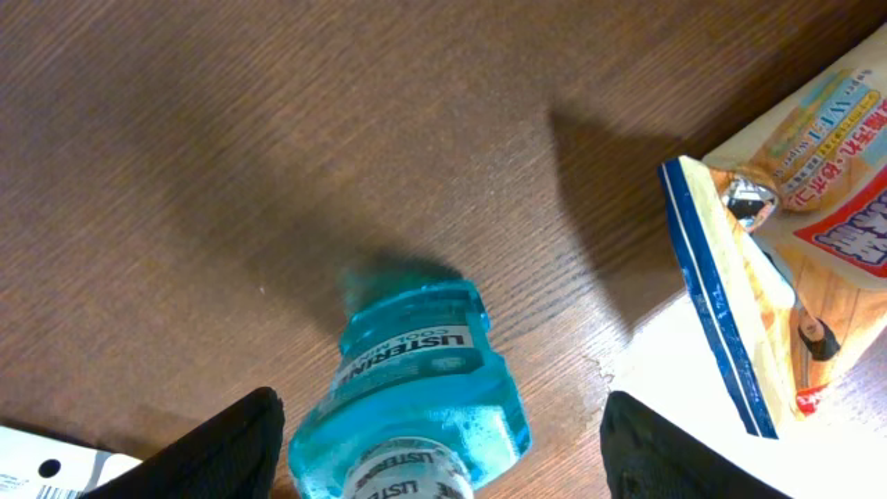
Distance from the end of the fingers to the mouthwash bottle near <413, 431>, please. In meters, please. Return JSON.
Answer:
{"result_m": 0.029}
